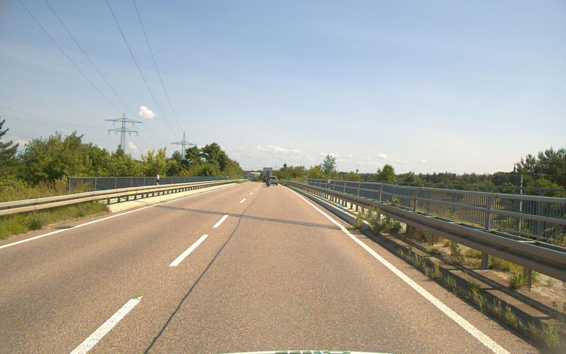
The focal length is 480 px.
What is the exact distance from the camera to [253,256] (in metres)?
9.45

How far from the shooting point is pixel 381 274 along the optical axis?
25.5ft

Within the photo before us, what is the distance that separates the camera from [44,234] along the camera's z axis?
40.5 feet

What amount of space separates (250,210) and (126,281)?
13817mm

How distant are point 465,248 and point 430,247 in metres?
1.16

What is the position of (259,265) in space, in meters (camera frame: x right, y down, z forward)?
(-0.49, 1.54, 8.35)

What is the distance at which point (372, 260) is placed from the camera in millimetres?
9036

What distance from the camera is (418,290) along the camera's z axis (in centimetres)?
669

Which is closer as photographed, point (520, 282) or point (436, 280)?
point (520, 282)

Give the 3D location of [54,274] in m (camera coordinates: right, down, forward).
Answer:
(-3.69, 1.51, 7.53)

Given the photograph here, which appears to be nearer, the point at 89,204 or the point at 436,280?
the point at 436,280

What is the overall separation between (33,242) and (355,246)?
7.41 meters

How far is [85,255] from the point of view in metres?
9.31

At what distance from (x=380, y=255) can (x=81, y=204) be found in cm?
1091

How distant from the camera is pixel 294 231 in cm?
1371

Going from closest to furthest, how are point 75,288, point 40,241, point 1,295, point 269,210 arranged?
point 1,295 < point 75,288 < point 40,241 < point 269,210

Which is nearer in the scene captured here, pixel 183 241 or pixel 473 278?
pixel 473 278

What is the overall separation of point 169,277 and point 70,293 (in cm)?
151

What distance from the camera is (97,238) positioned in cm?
1175

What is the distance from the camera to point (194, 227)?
14315 mm

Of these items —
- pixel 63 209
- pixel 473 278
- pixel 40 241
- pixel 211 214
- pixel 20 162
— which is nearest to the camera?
pixel 473 278

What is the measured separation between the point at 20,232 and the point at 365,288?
8.91 metres

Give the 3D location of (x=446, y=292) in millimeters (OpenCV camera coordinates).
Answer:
(2214, 1567, 6643)
